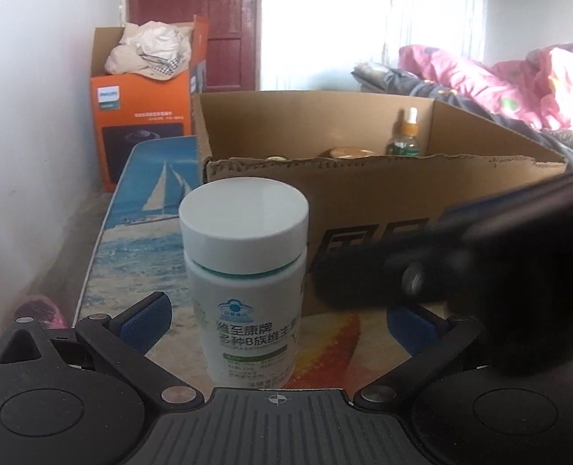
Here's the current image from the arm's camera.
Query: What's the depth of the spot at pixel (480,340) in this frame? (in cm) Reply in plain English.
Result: It's roughly 7.9 cm from the lens.
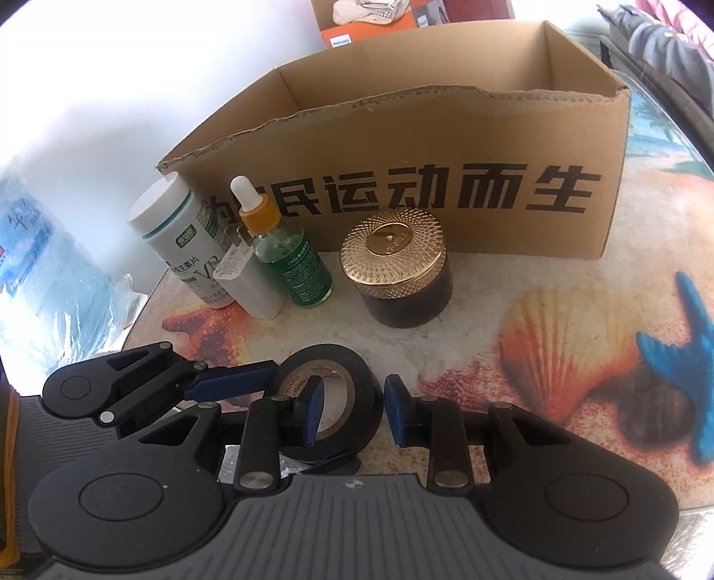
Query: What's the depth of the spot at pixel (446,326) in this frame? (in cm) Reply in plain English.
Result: It's roughly 17.7 cm from the lens.
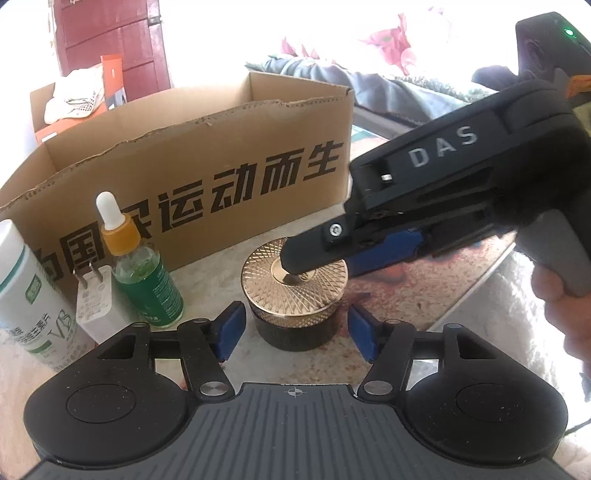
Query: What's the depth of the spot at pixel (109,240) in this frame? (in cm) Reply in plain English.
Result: It's roughly 12.0 cm from the lens.
